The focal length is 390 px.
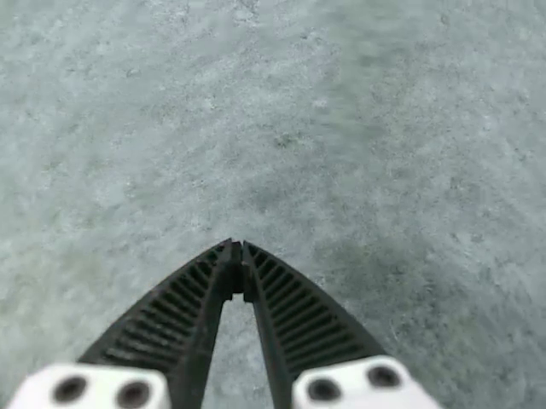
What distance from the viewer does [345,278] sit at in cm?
15.9

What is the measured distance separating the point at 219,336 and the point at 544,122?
16.4 centimetres

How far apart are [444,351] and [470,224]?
0.169ft

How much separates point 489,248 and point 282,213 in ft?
0.28

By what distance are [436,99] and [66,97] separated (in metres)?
0.17

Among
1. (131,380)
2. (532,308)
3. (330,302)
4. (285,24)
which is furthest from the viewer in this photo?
(285,24)

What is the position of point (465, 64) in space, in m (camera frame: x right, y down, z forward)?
(0.089, -0.061, 0.176)

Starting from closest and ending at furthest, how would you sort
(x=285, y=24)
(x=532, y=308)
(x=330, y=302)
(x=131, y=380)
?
(x=131, y=380)
(x=330, y=302)
(x=532, y=308)
(x=285, y=24)

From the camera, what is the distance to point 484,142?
0.550 feet

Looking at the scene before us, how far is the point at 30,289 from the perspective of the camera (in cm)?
16.9

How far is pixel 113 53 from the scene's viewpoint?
0.634 feet

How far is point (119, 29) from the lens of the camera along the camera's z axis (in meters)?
0.20

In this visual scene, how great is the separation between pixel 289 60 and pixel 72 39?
111mm

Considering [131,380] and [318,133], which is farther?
[318,133]

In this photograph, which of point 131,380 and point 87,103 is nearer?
point 131,380

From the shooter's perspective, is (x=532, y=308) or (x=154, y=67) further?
(x=154, y=67)

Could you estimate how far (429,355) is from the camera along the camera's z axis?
149 mm

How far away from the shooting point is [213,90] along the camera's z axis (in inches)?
7.27

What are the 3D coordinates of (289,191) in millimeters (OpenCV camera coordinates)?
(10, -3, 170)

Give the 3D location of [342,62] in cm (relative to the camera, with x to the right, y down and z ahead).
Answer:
(3.5, -6.4, 18.2)

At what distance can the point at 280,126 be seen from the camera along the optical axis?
0.584 feet

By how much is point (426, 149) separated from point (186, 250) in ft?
0.37

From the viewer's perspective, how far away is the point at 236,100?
183 mm
